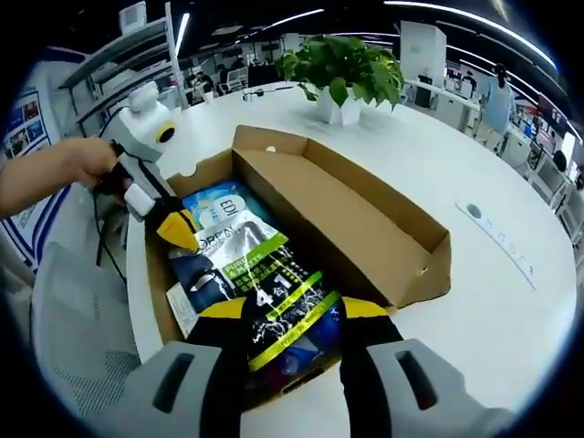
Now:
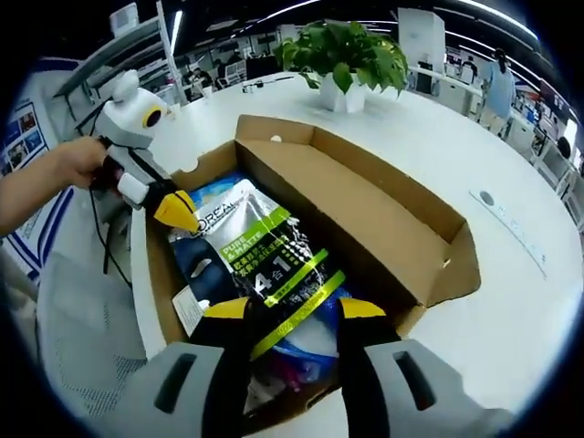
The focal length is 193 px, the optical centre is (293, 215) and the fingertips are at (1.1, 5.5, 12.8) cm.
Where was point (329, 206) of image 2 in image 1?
[315, 215]
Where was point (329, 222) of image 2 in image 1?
[313, 229]
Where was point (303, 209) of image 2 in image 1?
[290, 218]
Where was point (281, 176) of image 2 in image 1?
[273, 186]
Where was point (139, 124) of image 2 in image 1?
[153, 138]
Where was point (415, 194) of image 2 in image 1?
[400, 206]
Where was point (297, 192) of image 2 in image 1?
[287, 202]
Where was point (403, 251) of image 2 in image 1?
[381, 258]
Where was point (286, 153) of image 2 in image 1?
[280, 164]
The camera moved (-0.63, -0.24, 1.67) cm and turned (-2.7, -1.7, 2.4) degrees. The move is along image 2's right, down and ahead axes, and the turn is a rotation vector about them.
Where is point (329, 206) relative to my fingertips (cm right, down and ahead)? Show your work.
In image 1: (315, 215)
Lens distortion: small
With the camera's turn undone = (315, 215) rotated by (2.7, 1.7, -2.4) degrees = (321, 205)
Shift in x = 321 - 329 = -8 px, too small to triangulate
Depth ~ 16.2 cm
Right of the camera = (x - centre x) * depth / focal length = (329 - 293) * 16.2 / 193 = 3.0 cm
Down from the camera = (y - centre y) * depth / focal length = (206 - 215) * 16.2 / 193 = -0.8 cm
Offset = (right, down, depth) - fingertips = (3.0, -0.8, 16.2) - (1.1, 5.5, 12.8) = (1.9, -6.3, 3.4) cm
Between the fingers? no
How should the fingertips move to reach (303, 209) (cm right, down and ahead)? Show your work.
In image 1: (290, 218)
Lens distortion: small
With the camera's turn undone = (290, 218) rotated by (2.7, 1.7, -2.4) degrees = (296, 209)
Shift in x = 296 - 303 = -7 px, too small to triangulate
Depth ~ 17.3 cm
Right of the camera = (x - centre x) * depth / focal length = (303 - 293) * 17.3 / 193 = 0.9 cm
Down from the camera = (y - centre y) * depth / focal length = (209 - 215) * 17.3 / 193 = -0.5 cm
Offset = (right, down, depth) - fingertips = (0.9, -0.5, 17.3) - (1.1, 5.5, 12.8) = (-0.2, -6.0, 4.5) cm
Between the fingers? no
